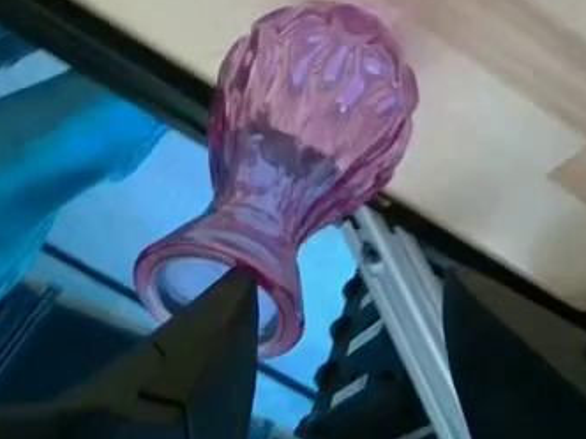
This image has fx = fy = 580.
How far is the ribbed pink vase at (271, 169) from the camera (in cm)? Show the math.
Actual span ≈ 3.9 cm
Opposite edges: (209, 142), (356, 206)
Span in pixels = sqrt((356 - 209)^2 + (206 - 142)^2) = 160 px
Distance from the camera = focal length * actual span / span in pixels = 580 * 3.9 / 160 = 14.1 cm
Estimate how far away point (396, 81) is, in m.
0.145
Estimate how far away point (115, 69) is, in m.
0.220
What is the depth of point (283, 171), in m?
0.128
